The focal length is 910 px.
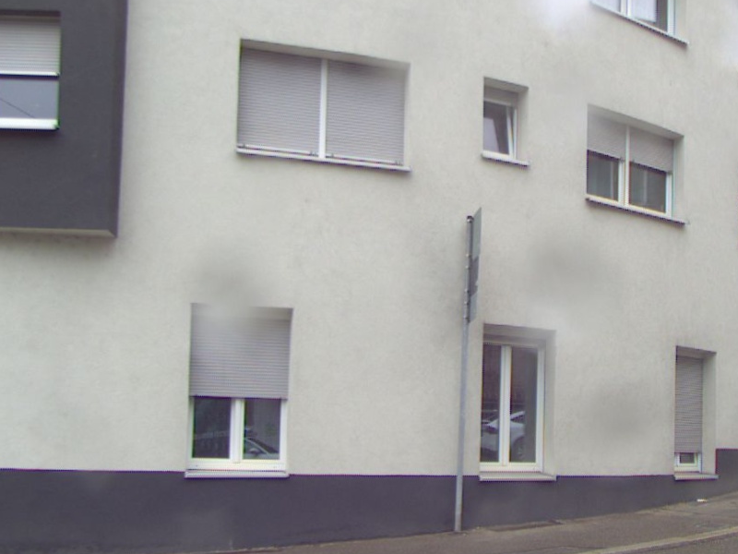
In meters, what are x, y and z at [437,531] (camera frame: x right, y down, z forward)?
(0.91, 3.19, 11.59)

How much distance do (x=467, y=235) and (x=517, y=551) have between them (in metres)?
4.09

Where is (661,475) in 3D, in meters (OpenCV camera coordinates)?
(4.60, 2.97, 13.79)

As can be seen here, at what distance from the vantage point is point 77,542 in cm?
1068

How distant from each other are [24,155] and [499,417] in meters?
6.86

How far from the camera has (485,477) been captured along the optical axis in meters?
12.0

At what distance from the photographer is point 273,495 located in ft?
36.5

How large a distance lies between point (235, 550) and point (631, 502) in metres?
6.14

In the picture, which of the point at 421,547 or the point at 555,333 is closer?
the point at 421,547

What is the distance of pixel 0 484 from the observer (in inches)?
421

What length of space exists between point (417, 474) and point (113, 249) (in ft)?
15.2

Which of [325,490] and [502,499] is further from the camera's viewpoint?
[502,499]

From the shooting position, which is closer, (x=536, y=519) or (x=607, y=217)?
(x=536, y=519)

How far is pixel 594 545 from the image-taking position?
34.5 ft

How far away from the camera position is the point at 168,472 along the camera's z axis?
1091 centimetres

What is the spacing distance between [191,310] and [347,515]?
3159mm

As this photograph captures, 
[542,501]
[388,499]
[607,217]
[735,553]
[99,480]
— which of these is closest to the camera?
[735,553]

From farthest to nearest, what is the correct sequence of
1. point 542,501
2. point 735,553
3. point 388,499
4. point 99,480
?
1. point 542,501
2. point 388,499
3. point 99,480
4. point 735,553

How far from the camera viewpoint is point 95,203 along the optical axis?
35.9 ft

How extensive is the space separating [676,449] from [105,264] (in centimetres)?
937

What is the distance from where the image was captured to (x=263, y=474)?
11102mm

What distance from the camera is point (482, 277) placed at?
40.5 ft

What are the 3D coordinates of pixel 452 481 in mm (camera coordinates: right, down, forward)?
(1098, 2573, 11652)
